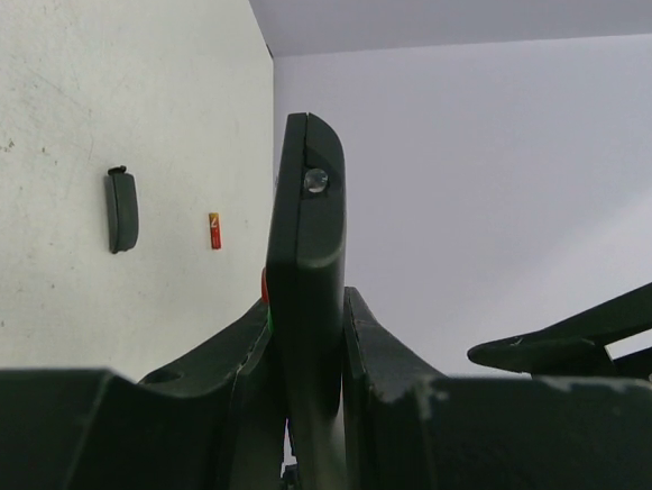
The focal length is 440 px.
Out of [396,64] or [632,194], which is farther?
[396,64]

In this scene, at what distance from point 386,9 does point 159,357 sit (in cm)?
73.6

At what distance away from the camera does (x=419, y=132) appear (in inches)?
35.44

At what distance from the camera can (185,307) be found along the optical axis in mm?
445

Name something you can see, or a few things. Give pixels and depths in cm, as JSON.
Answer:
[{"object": "loose battery", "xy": [214, 230], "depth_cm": 52.3}, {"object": "white table", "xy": [64, 102], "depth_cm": 27.5}, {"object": "small black cover", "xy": [121, 209], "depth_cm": 31.7}]

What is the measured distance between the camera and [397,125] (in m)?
0.909

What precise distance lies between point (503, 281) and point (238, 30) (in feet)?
2.083

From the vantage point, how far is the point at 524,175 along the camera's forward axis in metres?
0.854

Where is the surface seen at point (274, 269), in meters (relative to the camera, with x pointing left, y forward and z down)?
(0.009, 0.076, 0.004)

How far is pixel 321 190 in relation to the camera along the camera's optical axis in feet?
0.289

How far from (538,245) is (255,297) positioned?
0.538 metres

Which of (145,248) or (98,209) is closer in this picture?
(98,209)

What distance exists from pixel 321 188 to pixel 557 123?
92.9 cm

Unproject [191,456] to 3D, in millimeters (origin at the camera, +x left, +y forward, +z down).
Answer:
(16, 52, 25)

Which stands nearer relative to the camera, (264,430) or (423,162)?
(264,430)

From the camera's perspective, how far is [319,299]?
80 mm

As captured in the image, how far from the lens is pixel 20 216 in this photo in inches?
9.36

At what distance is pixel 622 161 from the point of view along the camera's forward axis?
0.833 meters
